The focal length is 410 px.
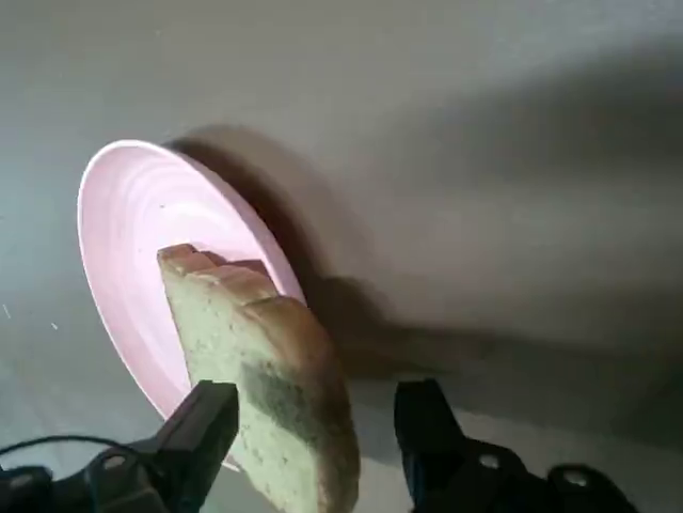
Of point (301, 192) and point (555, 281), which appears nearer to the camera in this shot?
point (555, 281)

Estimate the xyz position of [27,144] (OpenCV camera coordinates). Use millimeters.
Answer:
(-261, -95, 336)

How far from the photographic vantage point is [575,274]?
12.7 centimetres

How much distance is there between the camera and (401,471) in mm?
204

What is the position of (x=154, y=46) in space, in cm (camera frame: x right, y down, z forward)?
(-9.5, -10.7, 20.5)

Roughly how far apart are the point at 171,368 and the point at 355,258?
7.27 inches

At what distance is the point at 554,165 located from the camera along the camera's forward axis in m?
0.120

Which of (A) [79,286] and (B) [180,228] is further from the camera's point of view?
(A) [79,286]

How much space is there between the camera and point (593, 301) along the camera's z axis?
126 millimetres

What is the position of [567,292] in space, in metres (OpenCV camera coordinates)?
(0.070, 0.010, 0.130)

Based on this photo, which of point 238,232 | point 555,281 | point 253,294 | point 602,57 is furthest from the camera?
point 238,232

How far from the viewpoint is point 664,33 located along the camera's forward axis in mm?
97

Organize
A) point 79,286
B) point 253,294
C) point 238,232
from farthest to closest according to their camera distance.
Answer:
point 79,286 > point 238,232 > point 253,294

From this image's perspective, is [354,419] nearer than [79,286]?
Yes

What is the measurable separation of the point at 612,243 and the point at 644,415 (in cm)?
5.8

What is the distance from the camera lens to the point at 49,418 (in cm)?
64.4

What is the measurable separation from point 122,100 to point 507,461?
0.849 feet

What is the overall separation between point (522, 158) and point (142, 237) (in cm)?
22.1

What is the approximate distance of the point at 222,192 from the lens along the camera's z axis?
17.0cm

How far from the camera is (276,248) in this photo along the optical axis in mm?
178

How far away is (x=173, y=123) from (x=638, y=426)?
0.782 ft

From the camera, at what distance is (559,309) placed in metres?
0.133

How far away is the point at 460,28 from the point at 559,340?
104 millimetres
